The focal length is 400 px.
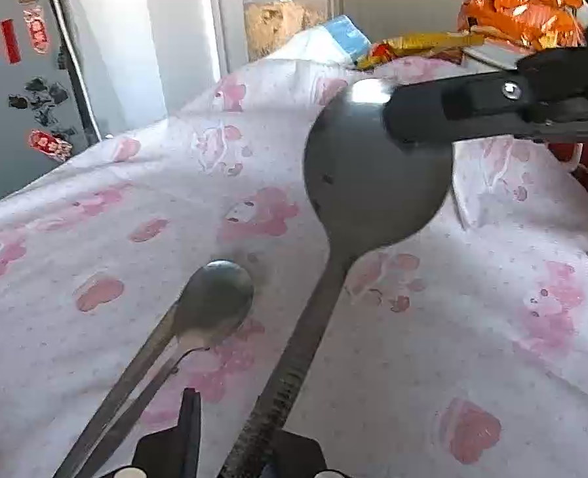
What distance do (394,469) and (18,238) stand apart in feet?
0.993

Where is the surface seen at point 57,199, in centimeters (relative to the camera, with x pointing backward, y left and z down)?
(-30.4, 20.0, -4.1)

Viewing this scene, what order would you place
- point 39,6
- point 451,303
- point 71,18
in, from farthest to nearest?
point 71,18 → point 39,6 → point 451,303

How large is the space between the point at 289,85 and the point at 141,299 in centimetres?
22.8

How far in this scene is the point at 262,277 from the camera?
22.7cm

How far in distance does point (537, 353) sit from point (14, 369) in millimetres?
284

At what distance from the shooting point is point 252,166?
1.060ft

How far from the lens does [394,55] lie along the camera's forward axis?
31.6cm

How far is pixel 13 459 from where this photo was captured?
0.129 m

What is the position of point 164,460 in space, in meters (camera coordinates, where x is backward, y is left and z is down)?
(-0.079, 0.029, 0.050)

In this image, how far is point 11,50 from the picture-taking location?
0.594 metres

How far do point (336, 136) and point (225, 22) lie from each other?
84.8 cm

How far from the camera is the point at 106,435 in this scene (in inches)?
5.74

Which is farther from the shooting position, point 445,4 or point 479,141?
point 445,4

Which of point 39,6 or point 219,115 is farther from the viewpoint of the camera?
point 39,6

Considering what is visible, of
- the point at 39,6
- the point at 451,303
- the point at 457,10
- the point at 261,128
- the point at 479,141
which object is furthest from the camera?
the point at 457,10

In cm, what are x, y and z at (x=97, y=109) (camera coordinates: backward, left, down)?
(-84.4, 44.9, -32.6)

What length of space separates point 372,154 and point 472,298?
132mm

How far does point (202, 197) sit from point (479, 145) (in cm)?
20.2

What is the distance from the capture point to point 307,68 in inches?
13.03

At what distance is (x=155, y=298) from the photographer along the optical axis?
21.3cm

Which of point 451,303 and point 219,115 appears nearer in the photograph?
point 451,303

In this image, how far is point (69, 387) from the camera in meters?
0.164
